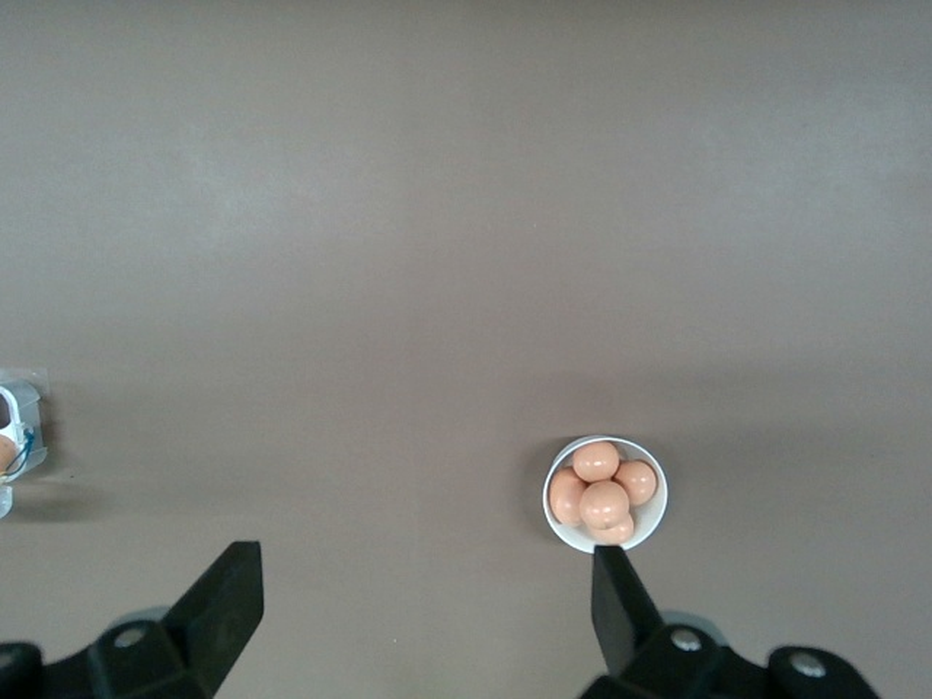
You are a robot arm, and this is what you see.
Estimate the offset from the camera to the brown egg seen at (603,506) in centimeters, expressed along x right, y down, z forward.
[12.0, 13.8, 50.4]
